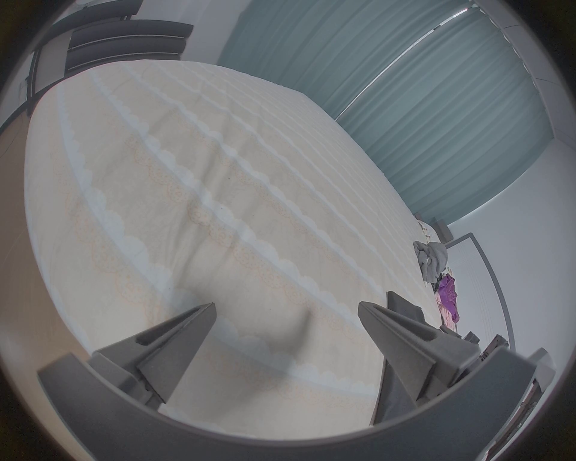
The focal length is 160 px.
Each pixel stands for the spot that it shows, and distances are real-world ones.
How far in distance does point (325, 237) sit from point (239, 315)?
0.146 metres

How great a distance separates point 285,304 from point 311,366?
0.064 meters

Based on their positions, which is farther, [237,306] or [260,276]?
[260,276]

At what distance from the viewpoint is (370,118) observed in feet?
3.636

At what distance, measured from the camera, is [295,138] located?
316 mm

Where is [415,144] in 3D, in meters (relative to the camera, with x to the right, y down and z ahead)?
(1.182, -0.798, 1.057)

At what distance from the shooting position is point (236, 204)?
148 millimetres

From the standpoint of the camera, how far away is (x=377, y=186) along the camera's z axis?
0.603 m

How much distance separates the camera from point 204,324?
74 mm

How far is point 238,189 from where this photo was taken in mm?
158

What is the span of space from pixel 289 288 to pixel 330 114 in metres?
1.635

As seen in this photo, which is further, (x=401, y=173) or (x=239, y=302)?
(x=401, y=173)

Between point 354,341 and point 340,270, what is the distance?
89 mm

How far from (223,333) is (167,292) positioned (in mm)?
46

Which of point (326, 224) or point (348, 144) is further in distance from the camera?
point (348, 144)

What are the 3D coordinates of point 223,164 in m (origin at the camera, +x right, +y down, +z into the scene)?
(-0.073, -0.076, 0.160)

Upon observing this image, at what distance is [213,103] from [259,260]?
28.0 centimetres

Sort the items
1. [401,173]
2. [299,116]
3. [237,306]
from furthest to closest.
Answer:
[401,173] → [299,116] → [237,306]

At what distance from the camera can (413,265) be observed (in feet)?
1.444

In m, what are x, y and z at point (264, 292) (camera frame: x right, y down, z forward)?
(-0.019, 0.051, 0.123)

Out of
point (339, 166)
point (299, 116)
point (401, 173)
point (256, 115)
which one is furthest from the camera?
point (401, 173)

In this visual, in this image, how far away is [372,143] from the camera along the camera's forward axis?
1240mm

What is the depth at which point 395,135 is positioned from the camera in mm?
1100
